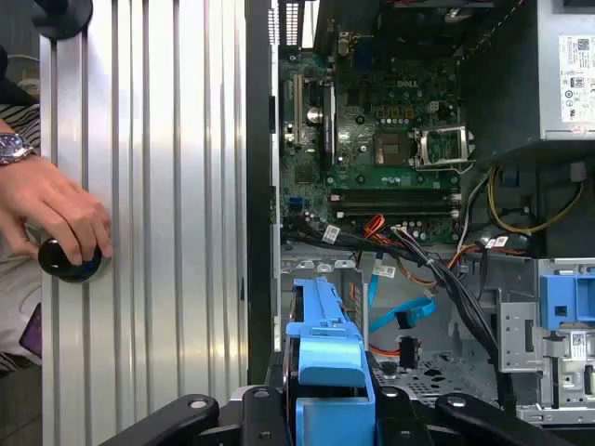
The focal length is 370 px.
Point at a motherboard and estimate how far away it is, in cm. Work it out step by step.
Position in the image: (360, 118)
Opposite edges: (362, 224), (376, 60)
Size in pixels = √((376 - 362)² + (224 - 60)²) = 165 px
Actual size ≈ 20.8 cm
Depth = focal length × actual size / size in pixels = 370 × 20.8 / 165 = 46.6 cm
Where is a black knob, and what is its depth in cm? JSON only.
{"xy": [54, 262], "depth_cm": 42.0}
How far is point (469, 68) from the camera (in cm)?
44.7
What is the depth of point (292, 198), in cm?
45.3
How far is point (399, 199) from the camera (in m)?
0.452
